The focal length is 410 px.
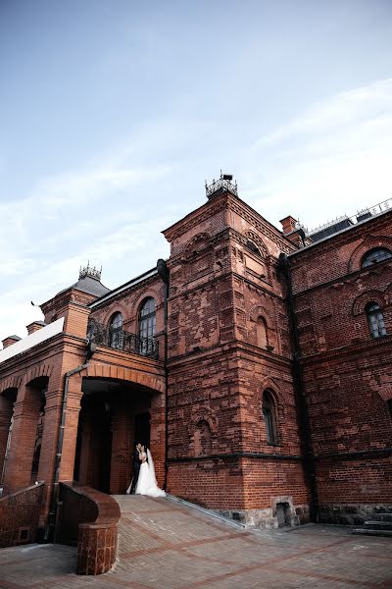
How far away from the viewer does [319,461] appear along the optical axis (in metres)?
13.3

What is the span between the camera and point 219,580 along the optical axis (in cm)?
630

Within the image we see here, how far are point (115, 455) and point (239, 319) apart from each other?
707 cm

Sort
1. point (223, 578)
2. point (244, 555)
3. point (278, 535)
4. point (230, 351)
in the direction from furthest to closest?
1. point (230, 351)
2. point (278, 535)
3. point (244, 555)
4. point (223, 578)

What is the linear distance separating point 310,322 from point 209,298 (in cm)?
395

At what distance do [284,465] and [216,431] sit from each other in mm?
2526

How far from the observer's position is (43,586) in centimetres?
612

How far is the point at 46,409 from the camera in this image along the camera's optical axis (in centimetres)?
1148

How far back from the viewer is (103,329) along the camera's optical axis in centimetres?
1656

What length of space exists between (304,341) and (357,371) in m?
2.32

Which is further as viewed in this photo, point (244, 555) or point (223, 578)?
point (244, 555)

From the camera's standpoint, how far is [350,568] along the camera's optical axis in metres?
6.89

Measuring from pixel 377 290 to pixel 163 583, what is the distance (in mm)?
10845

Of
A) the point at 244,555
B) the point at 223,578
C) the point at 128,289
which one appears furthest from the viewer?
the point at 128,289

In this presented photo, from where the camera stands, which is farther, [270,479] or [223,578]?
[270,479]

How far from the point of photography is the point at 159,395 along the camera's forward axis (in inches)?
568

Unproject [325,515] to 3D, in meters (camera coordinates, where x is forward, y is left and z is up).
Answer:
(12.79, -4.09, -6.95)

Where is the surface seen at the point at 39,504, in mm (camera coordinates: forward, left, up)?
(10242, 3938, -5272)

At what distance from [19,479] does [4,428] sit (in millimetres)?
3260

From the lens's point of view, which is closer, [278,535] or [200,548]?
[200,548]

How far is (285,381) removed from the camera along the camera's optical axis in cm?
1438

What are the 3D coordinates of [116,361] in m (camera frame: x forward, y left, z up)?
(13.19, 2.59, -2.18)

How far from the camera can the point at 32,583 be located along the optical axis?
6262 millimetres
